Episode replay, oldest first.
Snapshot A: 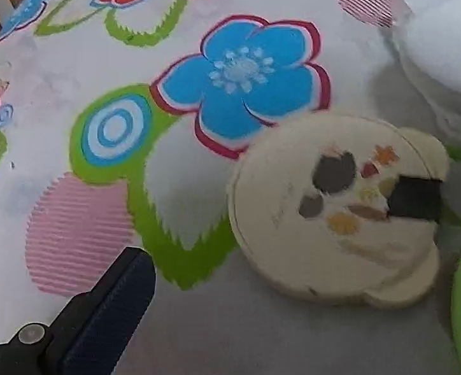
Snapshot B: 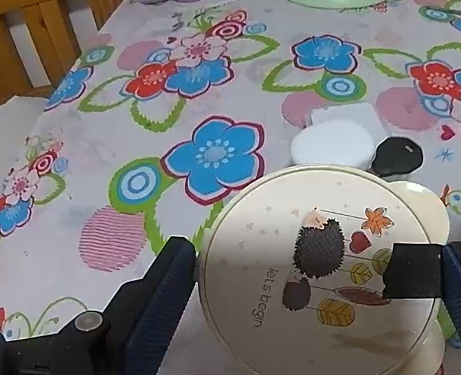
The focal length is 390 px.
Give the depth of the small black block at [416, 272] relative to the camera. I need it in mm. 105
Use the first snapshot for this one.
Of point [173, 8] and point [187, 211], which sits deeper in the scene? point [173, 8]
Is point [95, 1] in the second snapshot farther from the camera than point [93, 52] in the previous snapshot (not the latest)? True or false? True.
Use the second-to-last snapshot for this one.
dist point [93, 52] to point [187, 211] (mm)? 132
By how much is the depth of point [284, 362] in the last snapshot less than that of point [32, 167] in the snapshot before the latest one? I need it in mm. 77
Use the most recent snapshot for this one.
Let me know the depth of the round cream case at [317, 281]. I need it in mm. 110
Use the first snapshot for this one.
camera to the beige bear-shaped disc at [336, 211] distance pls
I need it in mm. 126
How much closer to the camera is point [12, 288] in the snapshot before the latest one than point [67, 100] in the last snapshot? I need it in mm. 266
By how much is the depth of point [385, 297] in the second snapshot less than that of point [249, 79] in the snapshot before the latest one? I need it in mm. 74
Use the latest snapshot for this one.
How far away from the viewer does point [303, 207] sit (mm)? 122
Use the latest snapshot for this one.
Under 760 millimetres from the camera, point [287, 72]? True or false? True.
